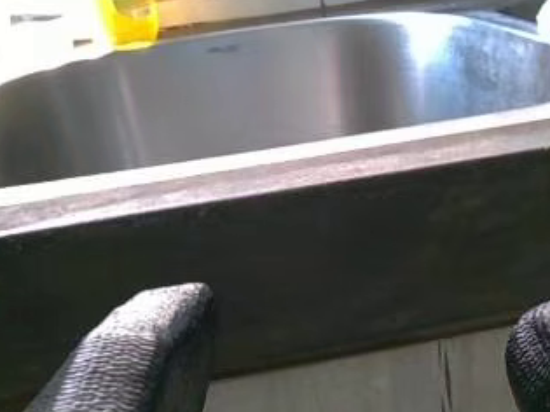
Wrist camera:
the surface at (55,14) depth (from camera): 77 cm
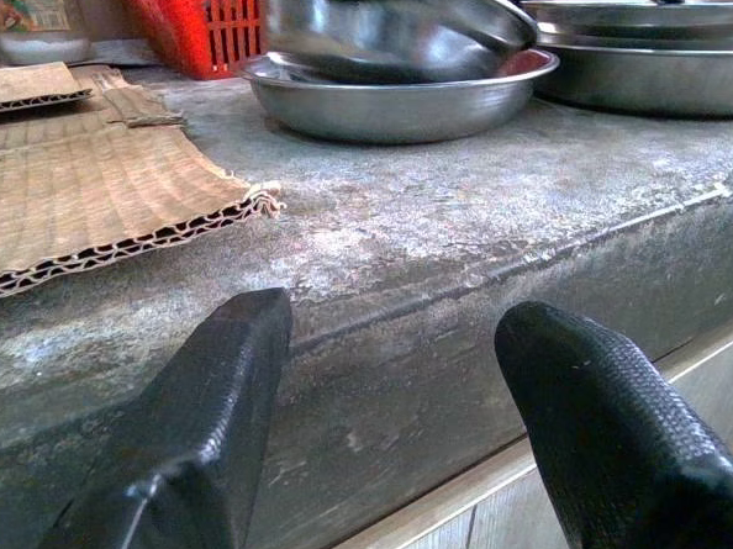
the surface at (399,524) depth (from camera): 16 cm
